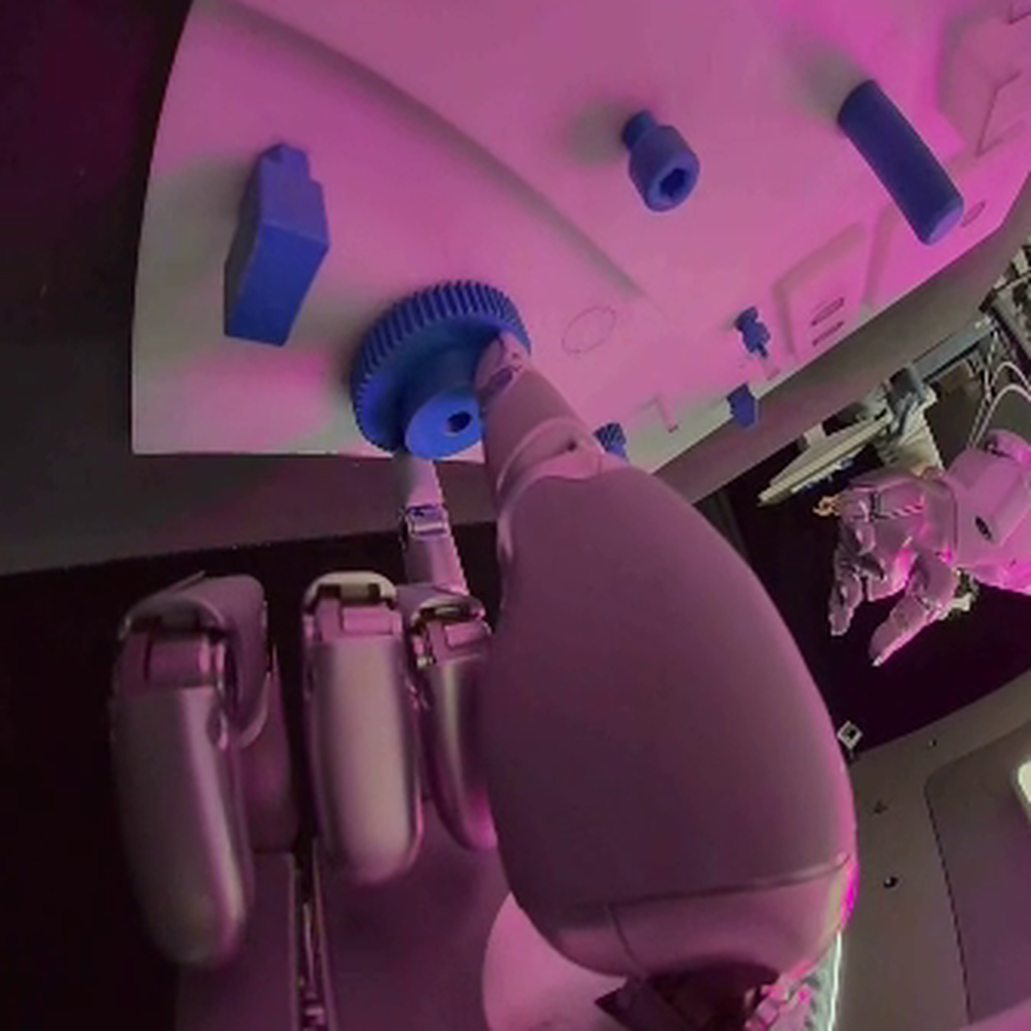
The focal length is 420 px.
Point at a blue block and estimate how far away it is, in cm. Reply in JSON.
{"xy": [274, 237], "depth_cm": 5.1}
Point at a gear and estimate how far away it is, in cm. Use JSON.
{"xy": [434, 366], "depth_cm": 11.1}
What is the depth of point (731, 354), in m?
0.223
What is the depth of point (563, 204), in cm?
8.4
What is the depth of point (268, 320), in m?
0.063
